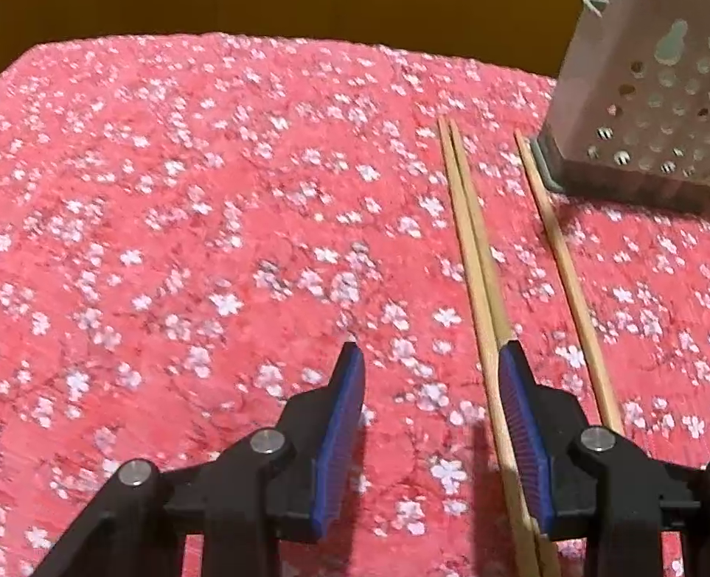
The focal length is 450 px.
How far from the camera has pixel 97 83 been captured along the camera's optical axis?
11.34 inches

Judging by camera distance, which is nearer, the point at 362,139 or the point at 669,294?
the point at 669,294

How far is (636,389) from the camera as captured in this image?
16.4 cm

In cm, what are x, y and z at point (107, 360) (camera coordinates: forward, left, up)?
(16.3, 10.1, -3.1)

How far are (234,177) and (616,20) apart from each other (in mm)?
206

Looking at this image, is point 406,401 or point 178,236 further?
point 178,236

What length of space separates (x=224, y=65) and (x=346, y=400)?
29.6cm

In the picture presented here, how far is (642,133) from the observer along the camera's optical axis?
0.654ft

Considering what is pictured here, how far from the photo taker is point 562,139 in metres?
0.222

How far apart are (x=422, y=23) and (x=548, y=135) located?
45.56 inches

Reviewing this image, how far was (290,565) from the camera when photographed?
12.5 centimetres

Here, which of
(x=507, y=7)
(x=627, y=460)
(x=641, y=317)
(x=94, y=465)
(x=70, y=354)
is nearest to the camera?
(x=627, y=460)

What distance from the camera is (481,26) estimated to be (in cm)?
115.5

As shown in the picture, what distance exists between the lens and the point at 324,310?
7.26 inches

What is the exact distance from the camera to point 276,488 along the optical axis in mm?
73

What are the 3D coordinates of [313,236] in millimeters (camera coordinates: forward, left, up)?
(208, 19, 24)

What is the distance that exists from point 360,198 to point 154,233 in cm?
10.5

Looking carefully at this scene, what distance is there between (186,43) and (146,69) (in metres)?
0.049

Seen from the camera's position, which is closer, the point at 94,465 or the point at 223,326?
the point at 94,465

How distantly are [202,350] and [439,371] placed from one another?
0.302 feet

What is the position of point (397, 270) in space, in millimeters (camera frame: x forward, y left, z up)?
(199, -18, 8)

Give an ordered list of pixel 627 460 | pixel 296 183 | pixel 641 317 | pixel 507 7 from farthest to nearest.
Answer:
pixel 507 7 > pixel 296 183 > pixel 641 317 > pixel 627 460

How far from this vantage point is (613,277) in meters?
0.202
